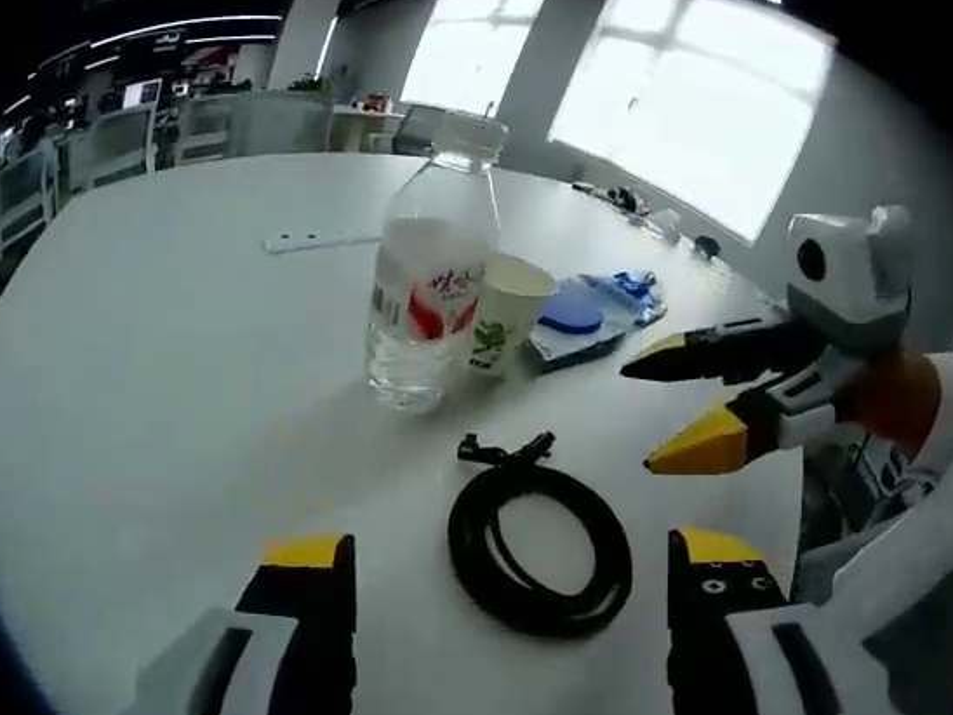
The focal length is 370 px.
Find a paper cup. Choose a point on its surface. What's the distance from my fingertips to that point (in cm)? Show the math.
Where the fingertips would meet: at (505, 516), depth ≈ 12.4 cm
Paper cup: at (494, 322), depth ≈ 23.9 cm
Ahead = object depth − fingertip depth = 23.9 − 12.4 = 11.5 cm
Right of the fingertips ≈ -0.9 cm
Down from the fingertips ≈ -8.5 cm
Distance = √(ahead² + right² + down²) = √(11.5² + (-0.9)² + (-8.5)²) = 14.3 cm
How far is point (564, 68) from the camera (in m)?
2.151
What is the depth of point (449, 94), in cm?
296.6
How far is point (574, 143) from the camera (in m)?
2.368
